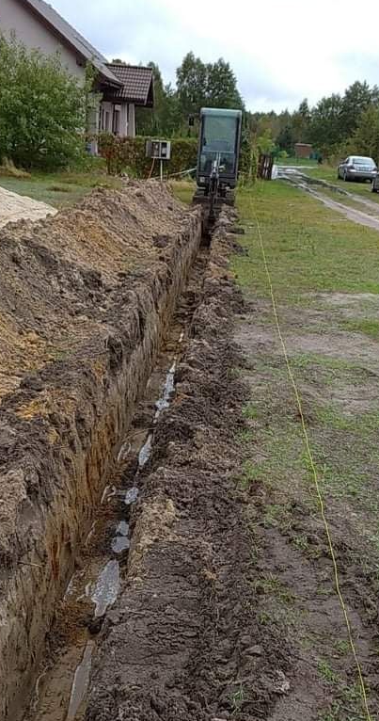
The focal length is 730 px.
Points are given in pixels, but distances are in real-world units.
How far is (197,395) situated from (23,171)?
14.4 metres

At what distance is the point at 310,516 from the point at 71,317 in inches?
172

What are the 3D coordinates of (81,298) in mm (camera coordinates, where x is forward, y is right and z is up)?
(8715, -1285, 732)

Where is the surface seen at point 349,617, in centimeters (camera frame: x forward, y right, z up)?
(361, 79, -128)

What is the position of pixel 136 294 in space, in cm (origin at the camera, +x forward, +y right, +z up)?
(904, -65, 82)

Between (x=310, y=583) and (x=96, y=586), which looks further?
(x=96, y=586)

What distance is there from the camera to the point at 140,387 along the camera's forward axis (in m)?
8.46

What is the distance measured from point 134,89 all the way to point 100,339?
27624 mm

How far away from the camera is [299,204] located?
24901 mm

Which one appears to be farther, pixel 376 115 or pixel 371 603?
pixel 376 115

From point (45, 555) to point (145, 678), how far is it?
145cm

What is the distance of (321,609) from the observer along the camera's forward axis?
12.1ft

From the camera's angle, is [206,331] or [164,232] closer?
[206,331]

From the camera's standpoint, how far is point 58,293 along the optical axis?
27.7 ft

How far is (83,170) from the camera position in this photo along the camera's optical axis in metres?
21.5

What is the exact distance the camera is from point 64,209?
41.0 feet

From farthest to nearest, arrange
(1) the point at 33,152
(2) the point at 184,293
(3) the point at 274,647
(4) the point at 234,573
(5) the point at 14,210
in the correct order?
(1) the point at 33,152 → (2) the point at 184,293 → (5) the point at 14,210 → (4) the point at 234,573 → (3) the point at 274,647

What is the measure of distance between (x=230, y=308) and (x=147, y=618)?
6157mm

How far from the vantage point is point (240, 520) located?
4.39 m

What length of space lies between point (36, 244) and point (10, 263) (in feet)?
3.78

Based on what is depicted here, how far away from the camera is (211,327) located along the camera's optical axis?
8.37 meters

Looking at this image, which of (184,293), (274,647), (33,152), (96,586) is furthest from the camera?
(33,152)

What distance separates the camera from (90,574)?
5.17m
